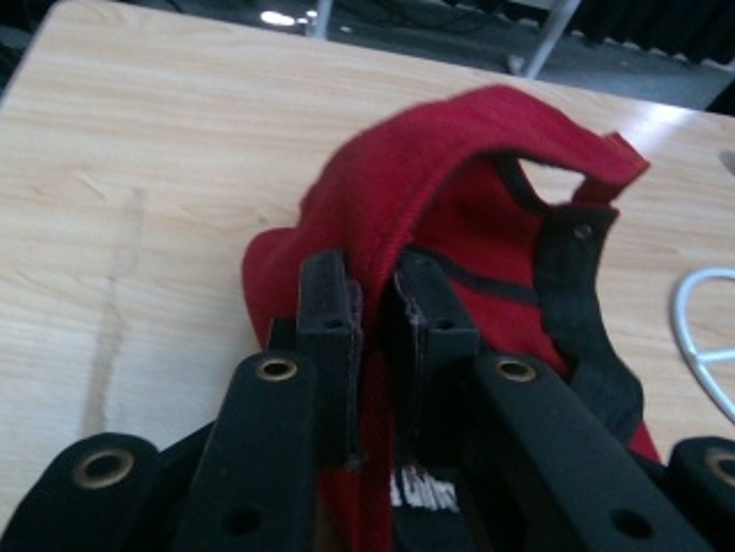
Seen from the camera, pixel column 136, row 196 lies at a depth of 23.6 centimetres.
From the viewpoint of this photo, pixel column 79, row 341 is 18.5 centimetres away.
The range from the camera to pixel column 706, row 152 is 44.7 centimetres.
The distance between the lens and pixel column 21, row 65 is 27.1 centimetres.
